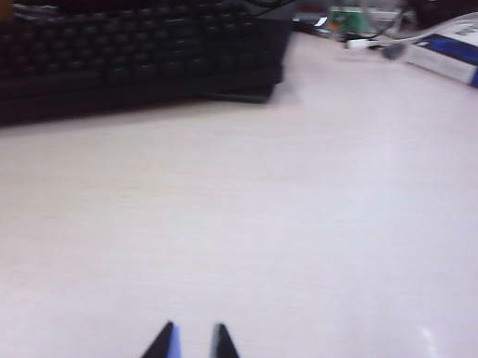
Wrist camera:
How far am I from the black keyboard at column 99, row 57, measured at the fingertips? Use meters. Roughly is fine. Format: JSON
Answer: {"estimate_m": 0.34}
